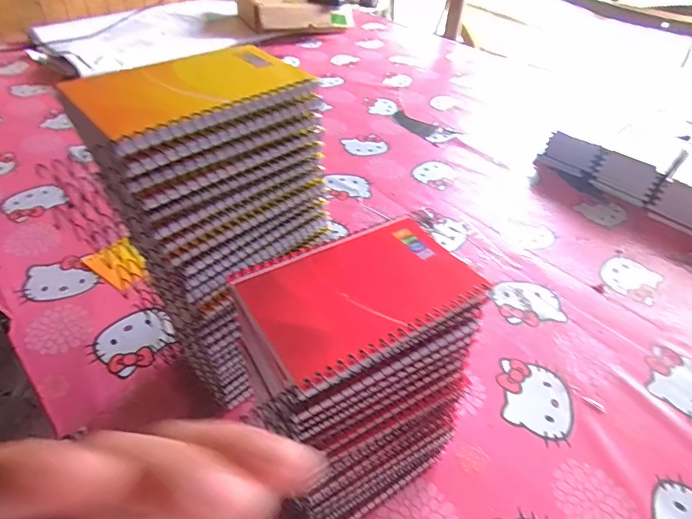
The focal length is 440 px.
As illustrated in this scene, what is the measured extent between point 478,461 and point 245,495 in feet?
1.147

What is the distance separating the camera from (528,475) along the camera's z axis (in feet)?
1.261

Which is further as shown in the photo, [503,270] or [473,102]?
[473,102]

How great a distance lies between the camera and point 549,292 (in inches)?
21.52

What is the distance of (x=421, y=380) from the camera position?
0.910ft

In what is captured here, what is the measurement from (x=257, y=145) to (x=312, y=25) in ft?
3.452

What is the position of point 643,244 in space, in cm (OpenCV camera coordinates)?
(42.4, -2.2, 62.5)

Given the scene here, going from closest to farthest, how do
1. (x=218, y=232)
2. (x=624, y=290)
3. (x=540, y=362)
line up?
1. (x=218, y=232)
2. (x=540, y=362)
3. (x=624, y=290)

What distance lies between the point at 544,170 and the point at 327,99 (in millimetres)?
448

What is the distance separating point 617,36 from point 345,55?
1.026 m

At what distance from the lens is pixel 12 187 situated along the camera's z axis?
0.676 m

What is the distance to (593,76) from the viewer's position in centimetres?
158.8

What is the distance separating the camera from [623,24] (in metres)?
1.446

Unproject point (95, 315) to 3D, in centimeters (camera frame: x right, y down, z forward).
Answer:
(-27.1, 6.1, 47.3)

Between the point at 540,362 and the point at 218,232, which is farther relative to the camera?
the point at 540,362

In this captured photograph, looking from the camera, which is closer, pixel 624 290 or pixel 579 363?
pixel 579 363

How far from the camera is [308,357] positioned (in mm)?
217

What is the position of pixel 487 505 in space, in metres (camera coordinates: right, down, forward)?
(0.118, 0.204, 0.363)

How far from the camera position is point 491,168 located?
753mm

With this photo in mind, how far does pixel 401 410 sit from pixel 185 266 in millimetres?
165

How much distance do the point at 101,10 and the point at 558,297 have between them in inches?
50.14

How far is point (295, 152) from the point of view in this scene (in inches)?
11.70

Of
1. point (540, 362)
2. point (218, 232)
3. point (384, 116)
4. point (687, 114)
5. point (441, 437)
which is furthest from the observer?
point (687, 114)
